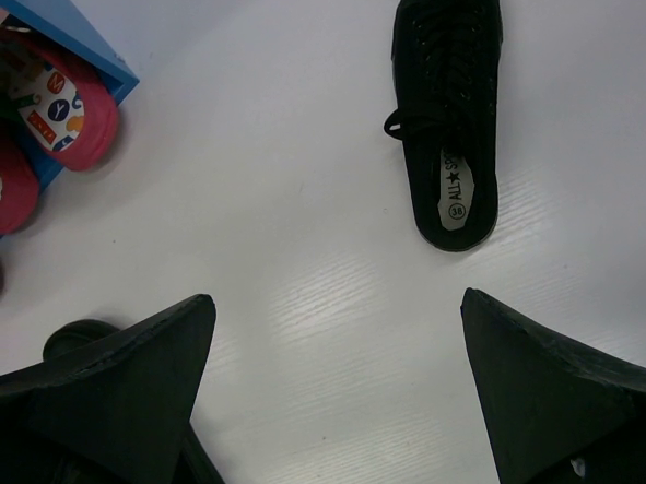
### By how much, and which way, is the shoe at x=448, y=27 off to the side of the gripper? Measure in inches.
Estimate: 3.1 inches to the right.

### State whether the sneaker at x=67, y=107 appears left or right of the gripper.
From what I can see, left.

### How far in the gripper's pointing direction does the shoe at x=448, y=27 lie beyond the fingertips? Measure in inches.
10.0 inches from the fingertips.

